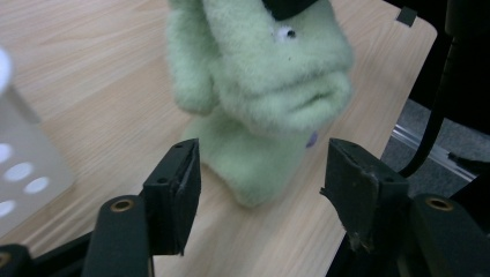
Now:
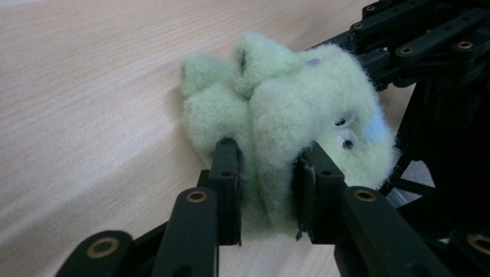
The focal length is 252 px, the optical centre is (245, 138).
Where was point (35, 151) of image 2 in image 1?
[114, 170]
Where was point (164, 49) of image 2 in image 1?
hidden
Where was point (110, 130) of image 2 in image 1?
[153, 151]
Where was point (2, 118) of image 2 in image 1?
[96, 154]
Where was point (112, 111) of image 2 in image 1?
[153, 139]
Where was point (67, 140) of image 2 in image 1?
[130, 161]
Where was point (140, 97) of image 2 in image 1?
[169, 127]
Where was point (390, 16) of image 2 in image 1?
moved
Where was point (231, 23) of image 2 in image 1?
hidden
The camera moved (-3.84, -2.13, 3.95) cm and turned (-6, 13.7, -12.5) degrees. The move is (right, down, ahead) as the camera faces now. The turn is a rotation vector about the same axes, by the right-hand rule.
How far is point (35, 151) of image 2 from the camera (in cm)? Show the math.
Match in image 1: (114, 170)
Lens distortion: small
With the camera's turn undone = (114, 170) rotated by (6, -13.7, 12.5) degrees = (24, 105)
Shift in y = 105 - 151 = -46 px
Pixels from centre = 105 - 138 = -33 px
Depth = (focal length * move down - pixels from centre * move ahead) / shift = (252 * (-2.13) - (-33) * 3.95) / (-46) = (-536.76 - (-130.35)) / (-46) = -406.41 / (-46) = 8.8 cm
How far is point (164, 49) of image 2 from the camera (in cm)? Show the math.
Match in image 1: hidden, so can't triangulate
Estimated depth: about 13.3 cm
